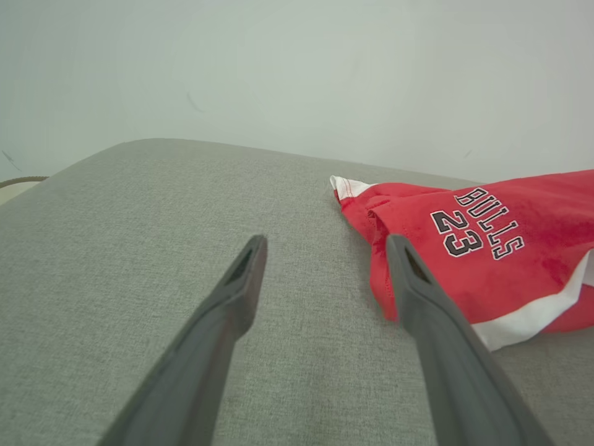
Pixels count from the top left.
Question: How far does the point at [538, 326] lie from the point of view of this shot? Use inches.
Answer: 6.4 in

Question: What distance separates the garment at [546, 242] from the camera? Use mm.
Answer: 182 mm

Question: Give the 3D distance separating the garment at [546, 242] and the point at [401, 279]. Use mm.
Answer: 164 mm

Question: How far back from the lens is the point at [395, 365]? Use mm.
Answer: 176 mm

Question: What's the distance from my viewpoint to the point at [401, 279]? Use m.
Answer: 0.085 m

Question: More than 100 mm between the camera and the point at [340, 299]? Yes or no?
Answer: yes

